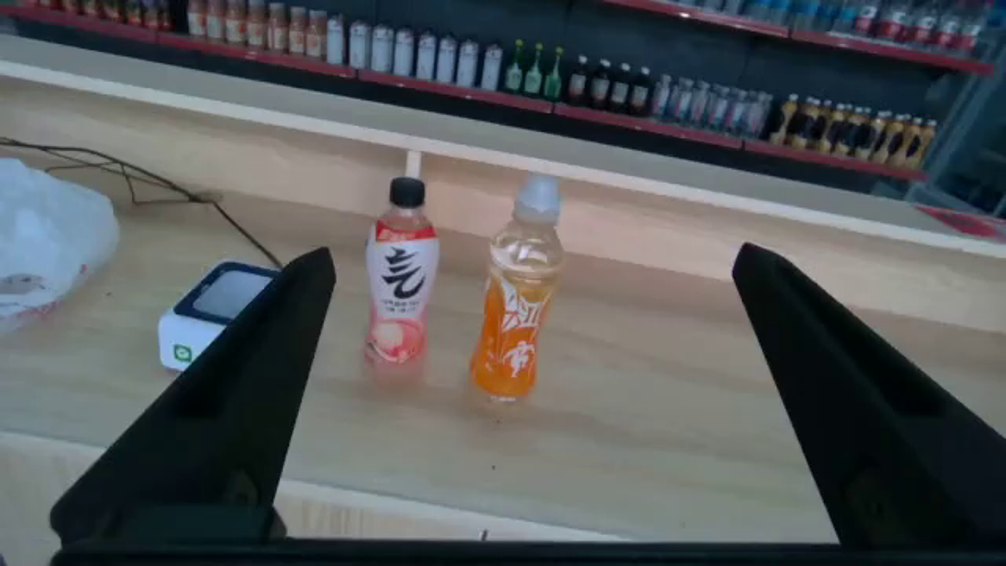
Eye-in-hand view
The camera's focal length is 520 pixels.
The physical width of the pink drink bottle seen at 401,279 comes out to 5.5 centimetres.
Side to side, the width of the orange drink bottle seen at 517,294 is about 5.4 centimetres.
The 3D distance between the orange drink bottle seen at 517,294 and the pink drink bottle seen at 401,279 comes to 9.3 centimetres.
